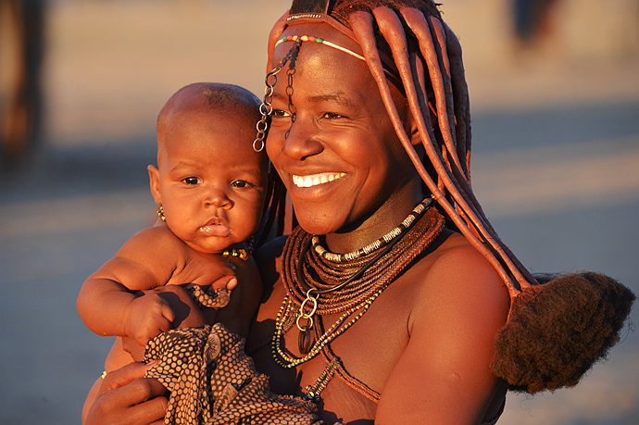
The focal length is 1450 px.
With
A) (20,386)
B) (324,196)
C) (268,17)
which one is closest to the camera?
(324,196)

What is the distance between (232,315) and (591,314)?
1762mm

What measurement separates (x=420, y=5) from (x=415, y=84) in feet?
1.24

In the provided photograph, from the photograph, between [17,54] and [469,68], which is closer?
[17,54]

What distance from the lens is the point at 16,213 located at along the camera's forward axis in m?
21.9

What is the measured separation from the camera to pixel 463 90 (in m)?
5.28

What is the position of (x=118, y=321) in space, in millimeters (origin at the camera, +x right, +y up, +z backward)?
(-709, -385, -5109)

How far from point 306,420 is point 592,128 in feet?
92.9

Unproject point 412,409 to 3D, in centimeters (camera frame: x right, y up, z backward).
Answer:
(27, -57, -418)

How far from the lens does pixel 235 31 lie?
54.0m

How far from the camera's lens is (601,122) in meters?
32.7

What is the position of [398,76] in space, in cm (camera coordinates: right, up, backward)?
(28, 48, -511)

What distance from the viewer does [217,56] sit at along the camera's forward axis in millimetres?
43625

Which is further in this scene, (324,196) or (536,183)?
(536,183)

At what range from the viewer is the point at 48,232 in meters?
20.1

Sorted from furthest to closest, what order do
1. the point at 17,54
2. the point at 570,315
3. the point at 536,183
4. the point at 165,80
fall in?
the point at 165,80
the point at 17,54
the point at 536,183
the point at 570,315

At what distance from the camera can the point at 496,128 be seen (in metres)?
32.2

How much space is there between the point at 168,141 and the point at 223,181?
0.30 m

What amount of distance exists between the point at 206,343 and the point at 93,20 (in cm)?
5024

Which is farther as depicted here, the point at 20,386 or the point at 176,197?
the point at 20,386

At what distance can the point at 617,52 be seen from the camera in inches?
1850

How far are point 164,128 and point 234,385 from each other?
152 centimetres

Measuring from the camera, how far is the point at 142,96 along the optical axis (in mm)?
37875
